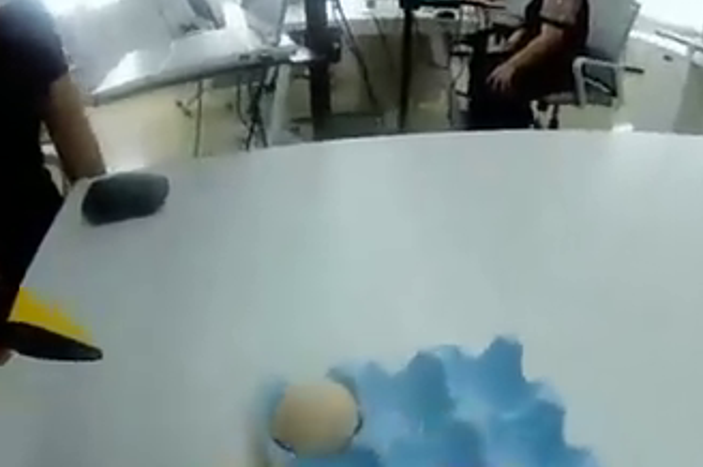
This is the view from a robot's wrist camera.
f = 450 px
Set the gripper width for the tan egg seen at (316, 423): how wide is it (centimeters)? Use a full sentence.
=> The width of the tan egg seen at (316, 423) is 4.0 cm.
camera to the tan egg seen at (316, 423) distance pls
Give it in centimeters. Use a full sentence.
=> Seen from the camera, the tan egg seen at (316, 423) lies at a depth of 19.0 cm.
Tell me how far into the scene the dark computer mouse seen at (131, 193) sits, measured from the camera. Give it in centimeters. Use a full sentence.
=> From the viewpoint of this photo, the dark computer mouse seen at (131, 193) is 41.3 cm away.
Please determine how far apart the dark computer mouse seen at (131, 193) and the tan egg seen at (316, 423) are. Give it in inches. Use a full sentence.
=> distance from the dark computer mouse seen at (131, 193) to the tan egg seen at (316, 423) is roughly 13.6 in
